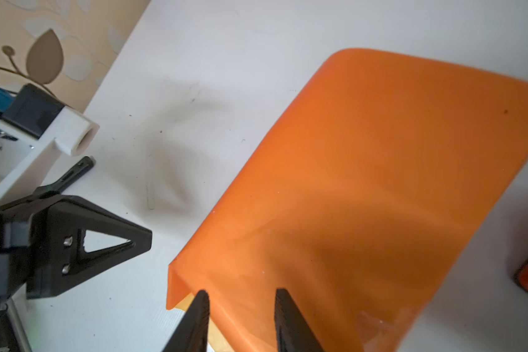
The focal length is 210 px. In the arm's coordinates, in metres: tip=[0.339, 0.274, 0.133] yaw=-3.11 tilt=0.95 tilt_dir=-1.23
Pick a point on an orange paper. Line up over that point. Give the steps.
Orange paper: at (348, 215)
Spot straight below the gripper: (288, 290)
Offset right in the picture ~ 0.055 m
Offset up in the picture ~ 0.042 m
Picture right, in the arm's axes = (cos(yaw), sin(yaw)) = (cos(-3.11), sin(-3.11)) = (-1.000, -0.032)
Picture up, in the arm's axes = (-sin(yaw), cos(yaw)) = (0.032, -1.000)
Move = offset right * picture right + offset up * picture up = 0.055 * (-1.000, -0.032) + 0.042 * (0.032, -1.000) = (-0.054, -0.044) m
New position = tip + move = (0.339, 0.274) + (-0.054, -0.044) = (0.285, 0.230) m
Distance to move = sqrt((-0.054)**2 + (-0.044)**2) = 0.070 m
Lined up to begin with (within 0.02 m)? 0.070 >= 0.02, so no
